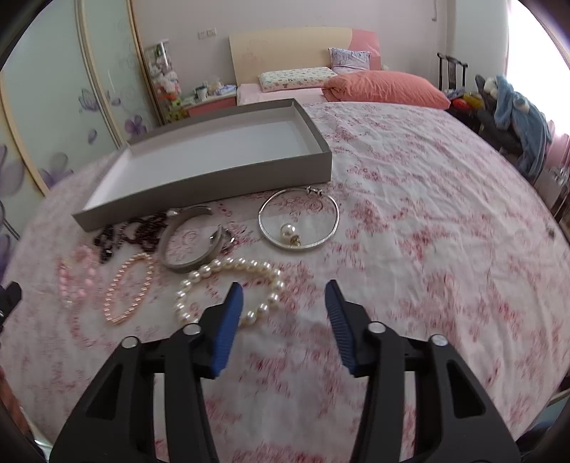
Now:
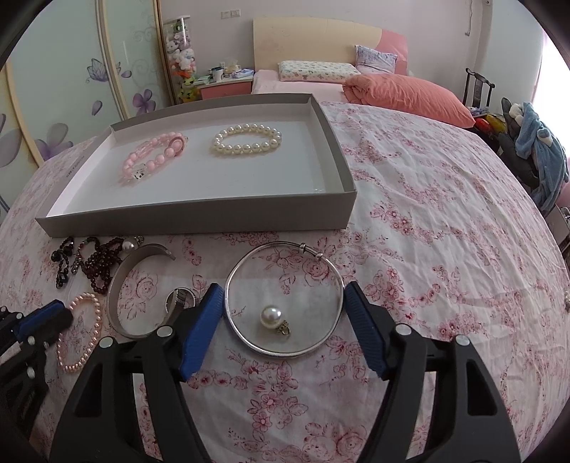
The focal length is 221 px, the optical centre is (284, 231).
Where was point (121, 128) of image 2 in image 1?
[135, 143]
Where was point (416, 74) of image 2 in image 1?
[391, 67]
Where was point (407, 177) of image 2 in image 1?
[375, 147]
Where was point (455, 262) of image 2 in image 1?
[418, 195]
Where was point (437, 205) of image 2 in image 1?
[400, 162]
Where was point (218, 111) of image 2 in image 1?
[221, 120]
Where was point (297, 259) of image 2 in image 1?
[299, 202]
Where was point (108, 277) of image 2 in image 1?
[155, 239]
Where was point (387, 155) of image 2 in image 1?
[358, 134]
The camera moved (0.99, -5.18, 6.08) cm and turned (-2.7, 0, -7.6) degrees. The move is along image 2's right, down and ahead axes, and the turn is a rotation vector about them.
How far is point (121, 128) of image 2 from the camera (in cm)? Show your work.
Match in image 1: (135, 143)
Lens distortion: too large to triangulate
Depth by eye ≈ 25.4 cm
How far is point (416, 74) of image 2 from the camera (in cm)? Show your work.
Match in image 1: (391, 67)
Lens distortion: too large to triangulate
Depth by eye ≈ 161.3 cm
